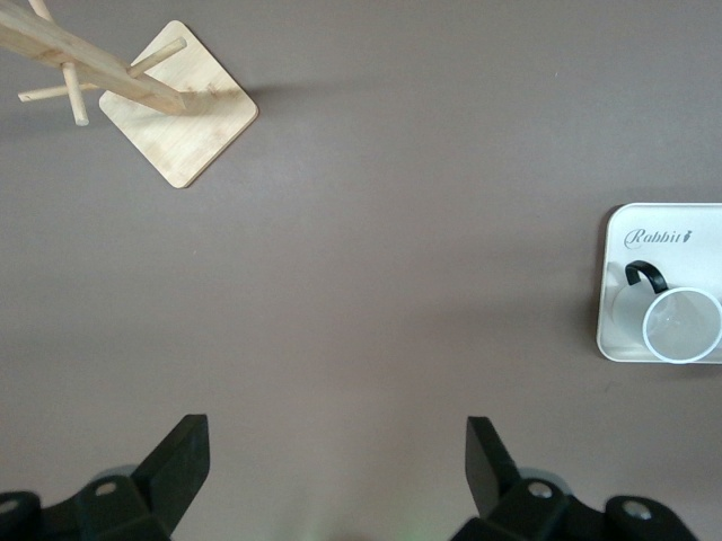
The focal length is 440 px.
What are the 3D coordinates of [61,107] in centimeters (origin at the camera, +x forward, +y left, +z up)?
(60.0, 41.9, 23.2)

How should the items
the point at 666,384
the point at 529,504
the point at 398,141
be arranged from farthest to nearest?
the point at 666,384, the point at 398,141, the point at 529,504

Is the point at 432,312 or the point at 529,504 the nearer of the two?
the point at 529,504

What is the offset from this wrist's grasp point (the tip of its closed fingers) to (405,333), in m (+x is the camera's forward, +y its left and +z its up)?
(0.466, -0.069, -0.021)

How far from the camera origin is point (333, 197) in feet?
1.981

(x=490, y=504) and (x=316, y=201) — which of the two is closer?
(x=490, y=504)

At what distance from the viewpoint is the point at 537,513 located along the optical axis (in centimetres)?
9.6

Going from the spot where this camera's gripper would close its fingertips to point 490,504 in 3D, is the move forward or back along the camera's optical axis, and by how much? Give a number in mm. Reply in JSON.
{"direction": "back", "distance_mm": 45}

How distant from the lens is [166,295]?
0.638 meters

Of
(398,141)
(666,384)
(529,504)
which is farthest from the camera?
(666,384)

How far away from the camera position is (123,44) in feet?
1.910

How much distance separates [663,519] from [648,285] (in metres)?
0.551

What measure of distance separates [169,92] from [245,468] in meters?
0.550

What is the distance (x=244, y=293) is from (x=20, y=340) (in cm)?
35.8

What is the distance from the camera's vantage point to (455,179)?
1.944 feet

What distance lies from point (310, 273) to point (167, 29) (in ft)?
1.222

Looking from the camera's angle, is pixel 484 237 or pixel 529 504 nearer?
pixel 529 504

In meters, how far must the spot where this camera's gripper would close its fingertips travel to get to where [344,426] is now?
0.522

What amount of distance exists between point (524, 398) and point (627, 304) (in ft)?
0.634

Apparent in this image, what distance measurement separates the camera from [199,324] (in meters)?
0.643

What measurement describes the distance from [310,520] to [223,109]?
2.061ft

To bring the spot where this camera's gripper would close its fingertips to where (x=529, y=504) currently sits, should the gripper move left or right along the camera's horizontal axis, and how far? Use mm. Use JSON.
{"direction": "right", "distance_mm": 48}

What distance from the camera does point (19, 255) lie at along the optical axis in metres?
0.637

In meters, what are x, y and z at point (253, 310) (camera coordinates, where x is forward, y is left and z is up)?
(0.635, 0.162, -0.051)

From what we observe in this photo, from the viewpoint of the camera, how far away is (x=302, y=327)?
63.6cm

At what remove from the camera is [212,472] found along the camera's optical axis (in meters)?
0.682

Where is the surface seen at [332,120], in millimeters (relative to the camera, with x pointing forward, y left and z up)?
(587, 44, 209)
